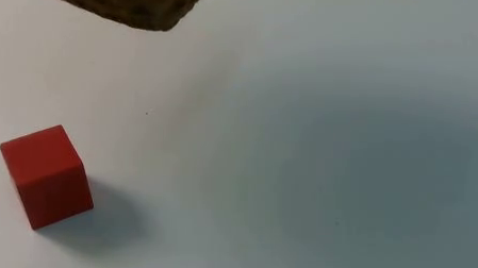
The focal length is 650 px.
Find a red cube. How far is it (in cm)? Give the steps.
Pixel: (43, 161)
Opposite edges: (33, 134), (64, 219)
Apparent span = √((64 − 33)² + (219 − 134)²) = 90 px
True span ≈ 6.8 cm
Distance = focal length × true span / apparent span = 650 × 6.8 / 90 = 49.1 cm
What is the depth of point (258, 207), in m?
0.516
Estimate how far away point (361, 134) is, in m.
0.576
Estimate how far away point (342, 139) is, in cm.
57.1
